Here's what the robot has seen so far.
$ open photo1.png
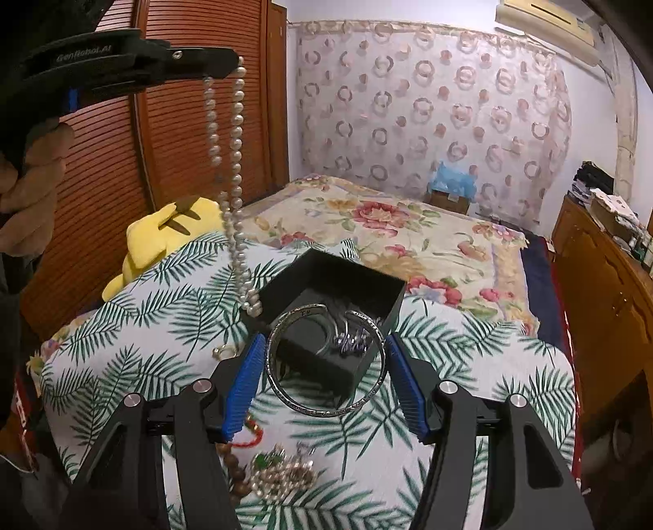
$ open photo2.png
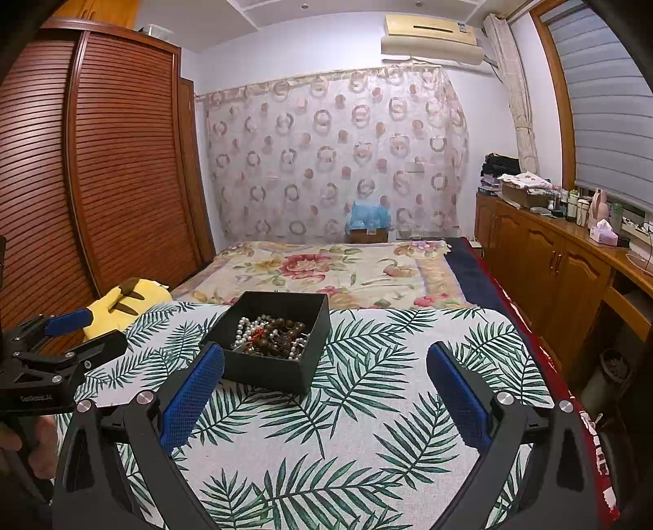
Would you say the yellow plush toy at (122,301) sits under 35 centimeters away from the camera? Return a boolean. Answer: false
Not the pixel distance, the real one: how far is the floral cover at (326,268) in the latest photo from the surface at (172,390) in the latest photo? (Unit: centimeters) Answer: approximately 115.6 centimeters
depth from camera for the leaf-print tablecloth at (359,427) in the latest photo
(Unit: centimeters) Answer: approximately 20.9 centimeters
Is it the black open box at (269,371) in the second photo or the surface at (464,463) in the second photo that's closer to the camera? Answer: the surface at (464,463) in the second photo
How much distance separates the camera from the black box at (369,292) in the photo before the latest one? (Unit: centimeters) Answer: approximately 29.0 centimeters
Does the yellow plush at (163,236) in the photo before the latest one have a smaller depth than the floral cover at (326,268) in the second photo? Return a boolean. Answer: true
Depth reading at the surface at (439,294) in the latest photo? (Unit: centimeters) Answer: approximately 90.6 centimeters
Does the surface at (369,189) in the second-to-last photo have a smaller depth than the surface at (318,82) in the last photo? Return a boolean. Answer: true
